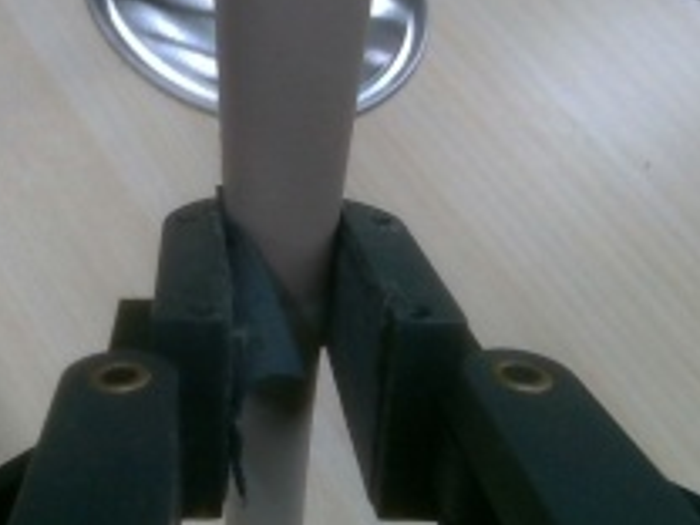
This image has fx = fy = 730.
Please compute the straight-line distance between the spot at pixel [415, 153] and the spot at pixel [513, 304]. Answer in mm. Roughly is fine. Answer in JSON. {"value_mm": 67}
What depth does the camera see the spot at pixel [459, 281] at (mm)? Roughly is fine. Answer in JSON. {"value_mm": 275}
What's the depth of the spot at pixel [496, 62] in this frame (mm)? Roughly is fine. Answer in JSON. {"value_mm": 328}
